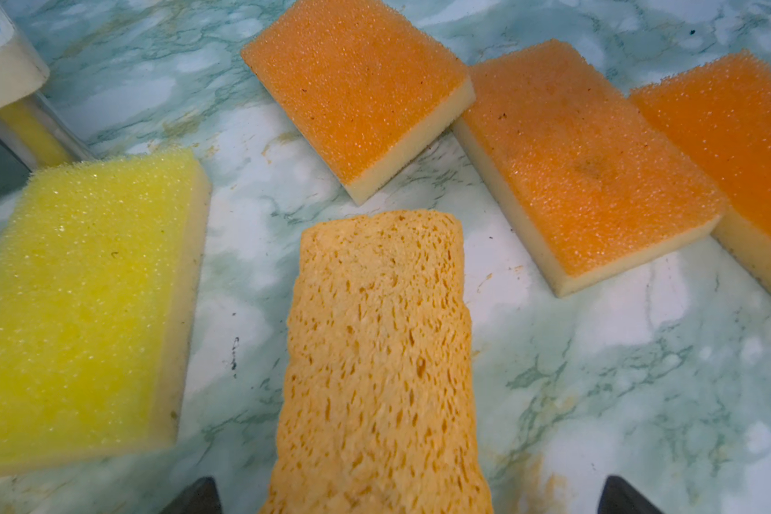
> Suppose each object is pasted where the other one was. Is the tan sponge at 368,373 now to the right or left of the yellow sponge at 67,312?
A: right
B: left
B: left
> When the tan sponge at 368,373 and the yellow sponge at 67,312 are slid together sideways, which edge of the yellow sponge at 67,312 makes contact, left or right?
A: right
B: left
A: right
